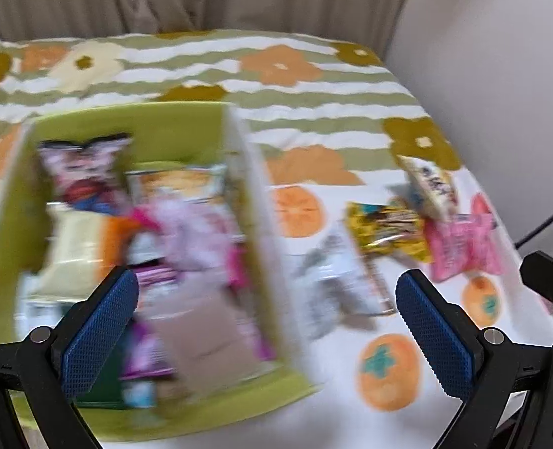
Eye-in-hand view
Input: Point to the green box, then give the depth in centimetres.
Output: (189, 117), 33.3 cm
